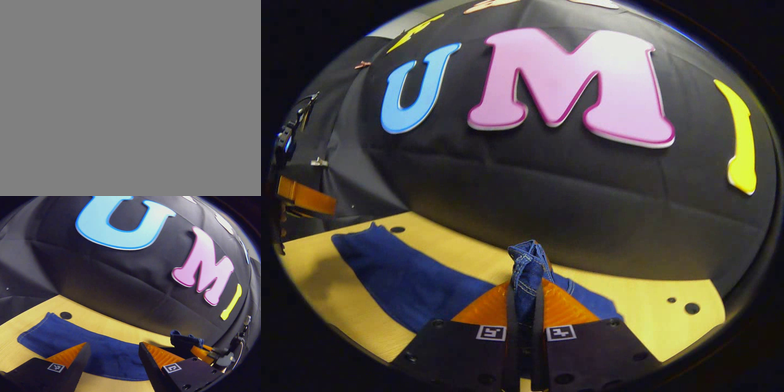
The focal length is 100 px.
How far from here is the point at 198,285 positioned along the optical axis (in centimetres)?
35.7

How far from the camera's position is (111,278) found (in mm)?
364

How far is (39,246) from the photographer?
0.26 m

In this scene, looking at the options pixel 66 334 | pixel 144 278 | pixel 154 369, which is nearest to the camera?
pixel 154 369

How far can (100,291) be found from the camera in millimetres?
397

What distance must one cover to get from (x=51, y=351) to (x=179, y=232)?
23.35 inches

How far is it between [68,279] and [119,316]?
299mm

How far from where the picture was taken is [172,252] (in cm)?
30.9

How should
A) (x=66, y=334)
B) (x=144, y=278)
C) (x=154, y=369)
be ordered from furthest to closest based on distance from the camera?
(x=144, y=278)
(x=66, y=334)
(x=154, y=369)

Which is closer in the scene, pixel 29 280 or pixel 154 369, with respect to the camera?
pixel 154 369

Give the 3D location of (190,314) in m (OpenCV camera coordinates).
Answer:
(0.296, 0.107, 0.423)

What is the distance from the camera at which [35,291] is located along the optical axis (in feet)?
1.13

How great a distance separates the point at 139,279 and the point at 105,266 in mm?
133

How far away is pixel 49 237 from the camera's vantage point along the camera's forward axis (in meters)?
0.25

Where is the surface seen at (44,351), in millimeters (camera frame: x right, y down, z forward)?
(-224, 178, 154)

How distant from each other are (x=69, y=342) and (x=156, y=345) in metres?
0.38

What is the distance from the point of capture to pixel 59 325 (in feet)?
0.91

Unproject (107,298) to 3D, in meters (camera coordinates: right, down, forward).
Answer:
(-0.096, 0.022, 0.414)

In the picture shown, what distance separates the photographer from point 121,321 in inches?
19.10

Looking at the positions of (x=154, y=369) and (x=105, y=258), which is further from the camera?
(x=105, y=258)

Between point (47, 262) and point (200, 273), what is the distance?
2.116ft

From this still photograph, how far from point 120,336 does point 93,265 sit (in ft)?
1.10
